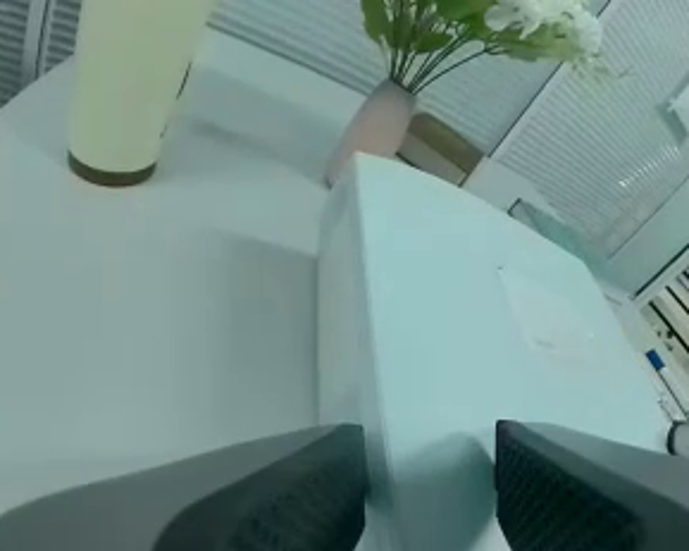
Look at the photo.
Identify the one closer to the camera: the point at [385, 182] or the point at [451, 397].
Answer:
point at [451, 397]
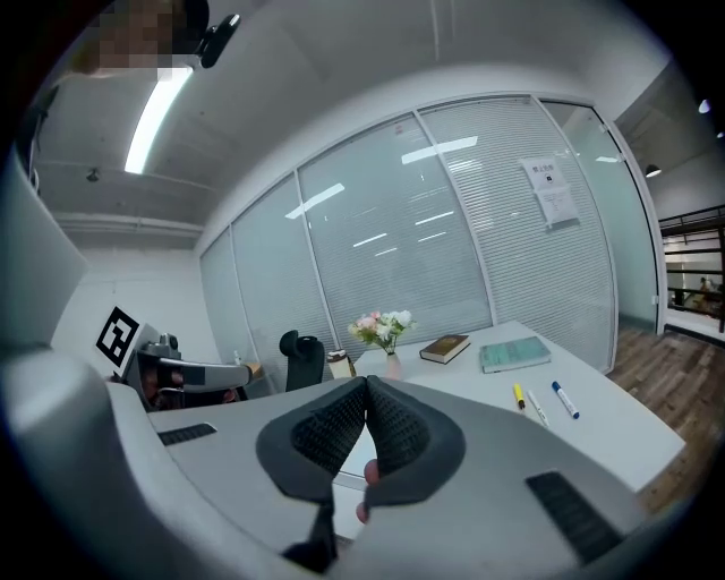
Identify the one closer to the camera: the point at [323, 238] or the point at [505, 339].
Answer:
point at [505, 339]
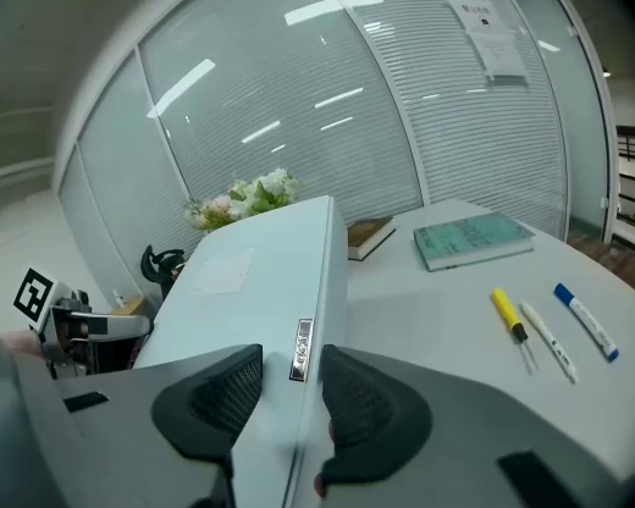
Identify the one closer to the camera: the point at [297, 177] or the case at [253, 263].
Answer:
case at [253, 263]
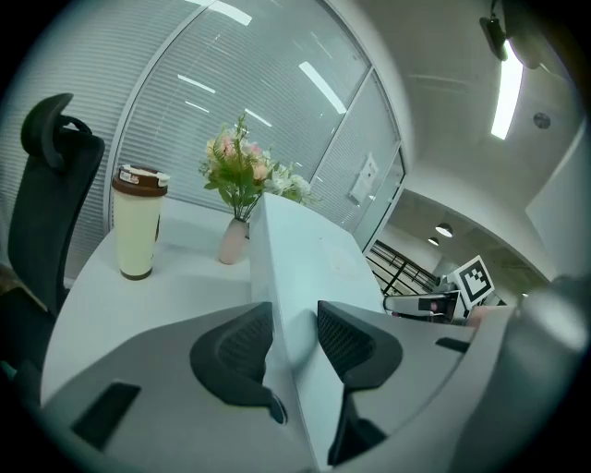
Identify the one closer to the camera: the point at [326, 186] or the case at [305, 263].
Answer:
case at [305, 263]
